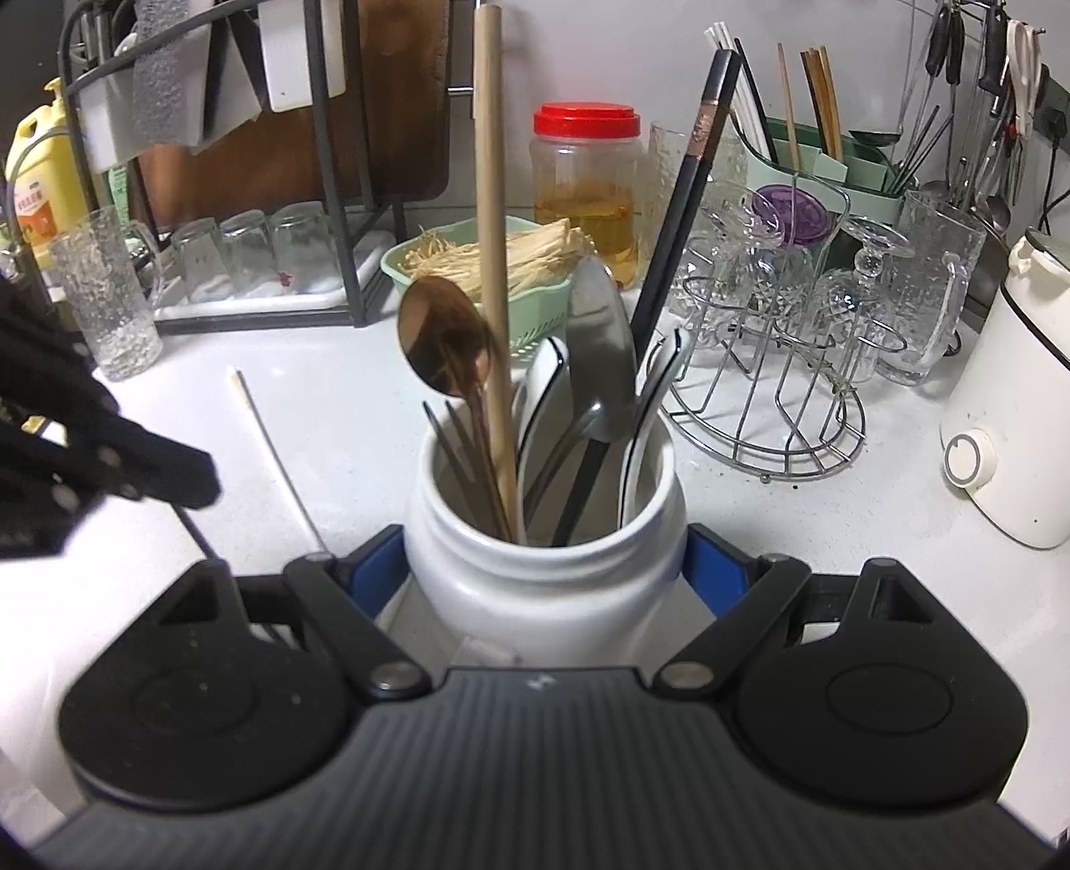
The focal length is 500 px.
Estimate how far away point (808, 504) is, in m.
0.27
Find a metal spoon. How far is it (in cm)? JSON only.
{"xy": [447, 342], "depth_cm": 10.8}
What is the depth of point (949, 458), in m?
0.26
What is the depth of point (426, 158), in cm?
38.8
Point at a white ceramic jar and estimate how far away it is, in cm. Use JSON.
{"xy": [574, 605], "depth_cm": 10.3}
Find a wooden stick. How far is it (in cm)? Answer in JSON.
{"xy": [789, 113], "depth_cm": 34.2}
